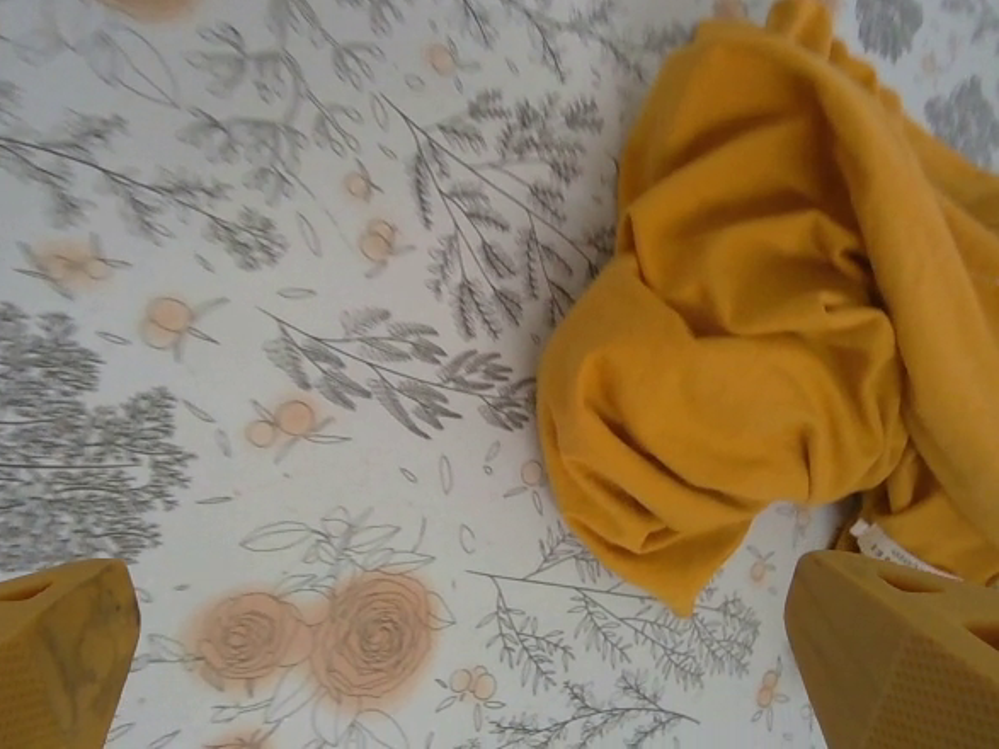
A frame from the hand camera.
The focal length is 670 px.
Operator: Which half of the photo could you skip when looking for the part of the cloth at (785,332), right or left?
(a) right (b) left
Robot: (b)
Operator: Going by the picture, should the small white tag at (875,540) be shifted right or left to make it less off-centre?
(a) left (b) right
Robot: (a)
